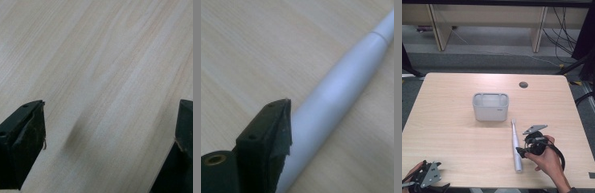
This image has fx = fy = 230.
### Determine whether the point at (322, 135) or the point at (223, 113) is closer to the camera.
the point at (322, 135)

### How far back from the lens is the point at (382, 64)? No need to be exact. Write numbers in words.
sixteen centimetres

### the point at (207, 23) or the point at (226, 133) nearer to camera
the point at (226, 133)

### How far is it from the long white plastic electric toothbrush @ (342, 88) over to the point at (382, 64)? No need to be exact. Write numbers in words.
four centimetres

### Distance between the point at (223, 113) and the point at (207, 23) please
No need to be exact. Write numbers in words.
eight centimetres

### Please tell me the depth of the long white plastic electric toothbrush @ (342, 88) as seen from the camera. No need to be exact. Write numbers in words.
fourteen centimetres

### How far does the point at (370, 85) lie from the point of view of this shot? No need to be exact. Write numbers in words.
fifteen centimetres

